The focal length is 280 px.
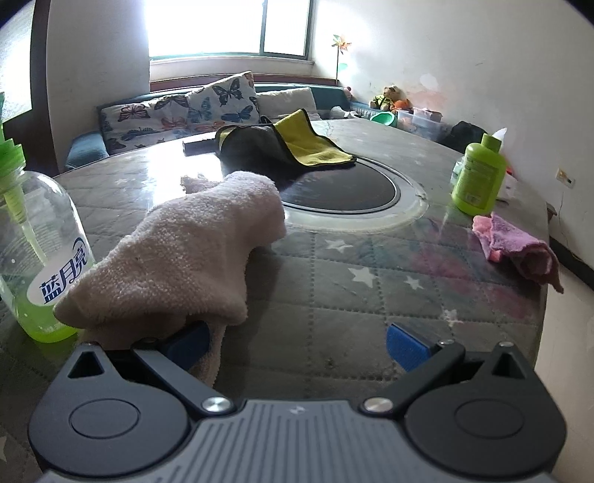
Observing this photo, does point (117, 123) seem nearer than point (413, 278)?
No

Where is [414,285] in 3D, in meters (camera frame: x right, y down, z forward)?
(0.100, 0.023, 0.220)

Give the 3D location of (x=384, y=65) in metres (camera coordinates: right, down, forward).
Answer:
(0.868, -1.915, 2.161)

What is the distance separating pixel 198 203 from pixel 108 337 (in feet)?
0.261

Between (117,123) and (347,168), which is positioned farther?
(117,123)

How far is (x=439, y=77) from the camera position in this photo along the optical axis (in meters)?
1.828

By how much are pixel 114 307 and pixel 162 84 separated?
94.13 inches

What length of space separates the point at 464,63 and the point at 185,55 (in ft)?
8.510

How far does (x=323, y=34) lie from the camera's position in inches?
96.42

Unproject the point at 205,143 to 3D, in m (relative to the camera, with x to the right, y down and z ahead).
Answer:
(-0.175, -0.219, 0.478)

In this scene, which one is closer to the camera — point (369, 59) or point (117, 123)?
point (117, 123)

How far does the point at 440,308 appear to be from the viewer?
200 millimetres

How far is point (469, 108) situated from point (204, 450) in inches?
103.27

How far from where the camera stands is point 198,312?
0.104m

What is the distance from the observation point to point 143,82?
4.704 feet

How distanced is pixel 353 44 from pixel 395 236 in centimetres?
304.5

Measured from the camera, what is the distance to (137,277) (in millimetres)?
93

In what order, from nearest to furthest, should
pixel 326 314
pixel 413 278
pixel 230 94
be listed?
pixel 326 314, pixel 413 278, pixel 230 94

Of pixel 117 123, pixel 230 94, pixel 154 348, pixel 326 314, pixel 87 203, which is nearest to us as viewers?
pixel 154 348

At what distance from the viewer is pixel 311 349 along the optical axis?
0.166m

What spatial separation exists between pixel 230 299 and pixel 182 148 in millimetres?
468

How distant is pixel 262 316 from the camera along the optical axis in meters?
0.184

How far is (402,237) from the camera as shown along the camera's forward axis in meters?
0.279
